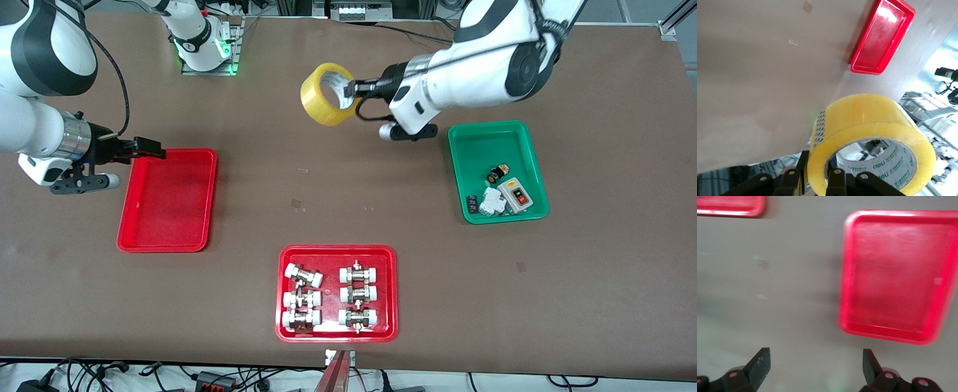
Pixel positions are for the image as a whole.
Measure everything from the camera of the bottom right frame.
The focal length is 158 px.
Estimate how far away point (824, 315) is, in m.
0.506
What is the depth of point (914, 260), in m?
0.391
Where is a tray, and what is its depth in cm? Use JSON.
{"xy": [894, 275], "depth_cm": 41.4}
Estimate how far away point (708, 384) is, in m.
0.102
